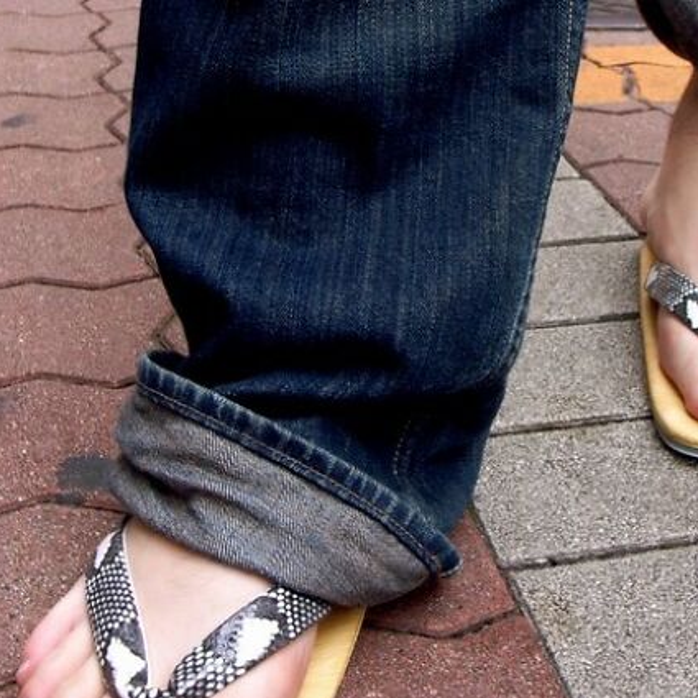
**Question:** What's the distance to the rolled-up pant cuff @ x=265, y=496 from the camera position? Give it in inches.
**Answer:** 26.6

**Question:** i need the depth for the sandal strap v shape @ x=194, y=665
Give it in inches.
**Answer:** 26.2

